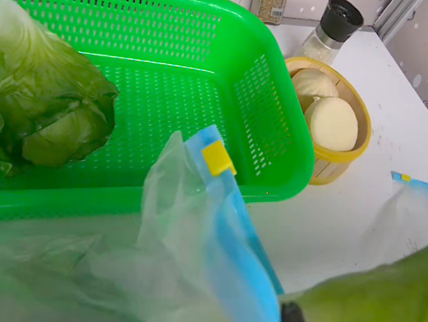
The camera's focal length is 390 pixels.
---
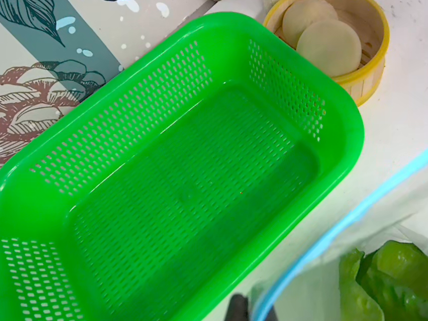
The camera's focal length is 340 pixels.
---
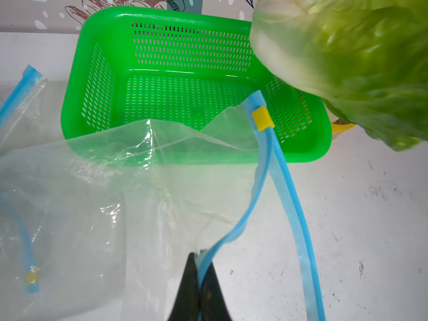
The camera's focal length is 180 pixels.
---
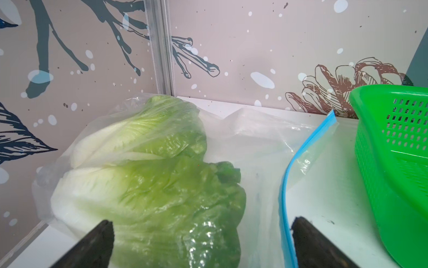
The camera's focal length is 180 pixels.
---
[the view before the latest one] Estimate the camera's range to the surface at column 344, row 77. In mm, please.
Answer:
Its depth is about 160 millimetres.
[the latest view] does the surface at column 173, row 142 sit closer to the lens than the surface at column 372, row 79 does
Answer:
Yes
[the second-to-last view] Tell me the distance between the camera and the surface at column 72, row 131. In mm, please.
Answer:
It's about 195 millimetres away.
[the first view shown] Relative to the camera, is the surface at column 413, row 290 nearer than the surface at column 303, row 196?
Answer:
Yes
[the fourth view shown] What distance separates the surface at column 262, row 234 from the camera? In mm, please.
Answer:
Roughly 218 millimetres.
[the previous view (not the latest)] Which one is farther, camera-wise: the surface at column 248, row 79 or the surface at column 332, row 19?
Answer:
That would be the surface at column 248, row 79.
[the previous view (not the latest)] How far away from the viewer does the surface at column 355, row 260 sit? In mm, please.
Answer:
Around 337 millimetres.
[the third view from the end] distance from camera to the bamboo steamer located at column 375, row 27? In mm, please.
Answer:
Maybe 401 millimetres.
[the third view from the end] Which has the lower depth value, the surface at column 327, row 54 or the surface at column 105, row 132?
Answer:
The surface at column 327, row 54 is nearer.
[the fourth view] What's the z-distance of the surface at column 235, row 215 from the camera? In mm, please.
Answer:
Its depth is about 145 millimetres.
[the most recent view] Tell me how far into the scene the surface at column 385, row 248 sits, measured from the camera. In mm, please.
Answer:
Close to 213 millimetres.
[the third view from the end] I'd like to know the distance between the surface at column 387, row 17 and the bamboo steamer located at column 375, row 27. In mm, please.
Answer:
About 93 millimetres.
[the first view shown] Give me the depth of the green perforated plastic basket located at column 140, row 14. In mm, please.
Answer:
It's roughly 472 millimetres from the lens.
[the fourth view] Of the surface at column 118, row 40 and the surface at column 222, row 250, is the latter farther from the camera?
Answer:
No
